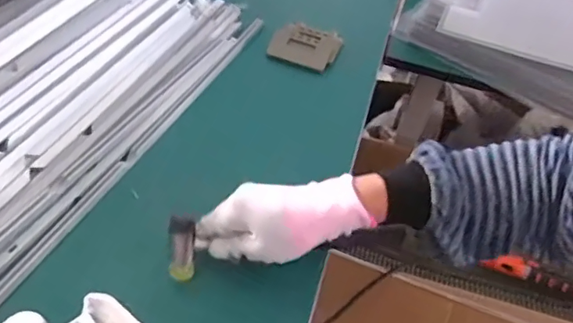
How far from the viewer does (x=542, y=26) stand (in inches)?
32.73

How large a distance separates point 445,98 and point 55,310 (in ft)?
3.198

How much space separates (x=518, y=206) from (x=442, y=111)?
0.811m

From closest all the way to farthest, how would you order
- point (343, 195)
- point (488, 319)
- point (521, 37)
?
point (343, 195) < point (488, 319) < point (521, 37)

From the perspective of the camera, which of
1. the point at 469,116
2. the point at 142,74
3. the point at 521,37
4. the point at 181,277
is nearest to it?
the point at 181,277

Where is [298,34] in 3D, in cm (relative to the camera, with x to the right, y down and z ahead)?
(1.6, -18.7, 73.7)

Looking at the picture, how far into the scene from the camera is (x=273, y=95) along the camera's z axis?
0.751m

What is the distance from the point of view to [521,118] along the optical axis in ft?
3.735

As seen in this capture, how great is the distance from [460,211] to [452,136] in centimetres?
86.9

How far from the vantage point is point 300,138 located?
0.791 m

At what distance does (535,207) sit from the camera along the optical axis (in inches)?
16.80

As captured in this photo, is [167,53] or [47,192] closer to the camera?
[47,192]

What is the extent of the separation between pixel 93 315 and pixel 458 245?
1.018 ft

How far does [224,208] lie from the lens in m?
0.432

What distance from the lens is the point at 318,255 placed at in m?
0.469

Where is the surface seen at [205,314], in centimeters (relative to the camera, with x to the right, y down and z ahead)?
(-7.7, 14.3, 47.2)

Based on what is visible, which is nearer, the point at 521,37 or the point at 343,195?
the point at 343,195

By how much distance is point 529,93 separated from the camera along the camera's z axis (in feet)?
2.397

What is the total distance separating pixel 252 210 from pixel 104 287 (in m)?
0.171

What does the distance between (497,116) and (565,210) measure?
851 mm

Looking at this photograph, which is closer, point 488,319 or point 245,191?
point 245,191

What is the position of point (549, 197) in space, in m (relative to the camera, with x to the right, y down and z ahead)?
(0.206, 0.028, 0.416)

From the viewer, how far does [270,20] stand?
1.281 metres
